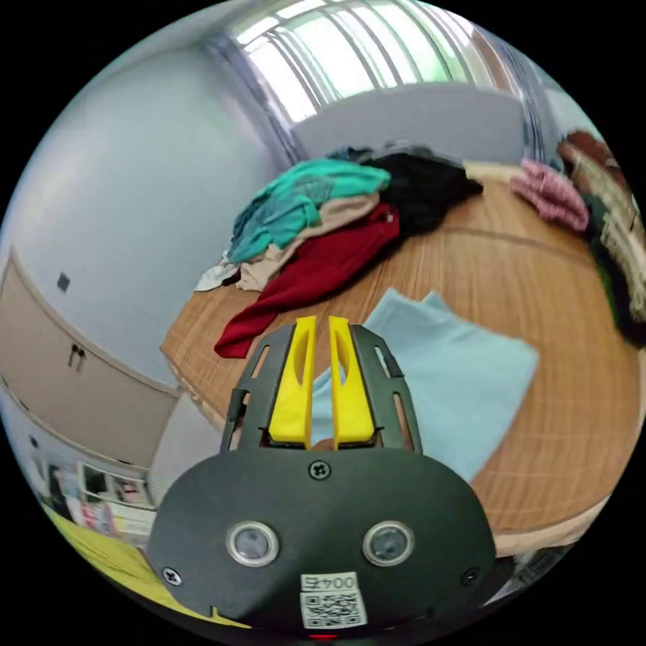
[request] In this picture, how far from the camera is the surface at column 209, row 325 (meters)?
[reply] 0.869 meters
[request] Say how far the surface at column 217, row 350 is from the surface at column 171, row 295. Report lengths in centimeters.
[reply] 164.6 centimeters
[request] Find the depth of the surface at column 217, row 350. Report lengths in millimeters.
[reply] 704 millimeters
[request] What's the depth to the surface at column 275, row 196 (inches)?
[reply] 29.7 inches
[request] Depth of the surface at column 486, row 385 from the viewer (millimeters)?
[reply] 298 millimeters
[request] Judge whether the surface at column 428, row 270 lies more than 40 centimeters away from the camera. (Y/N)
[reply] Y
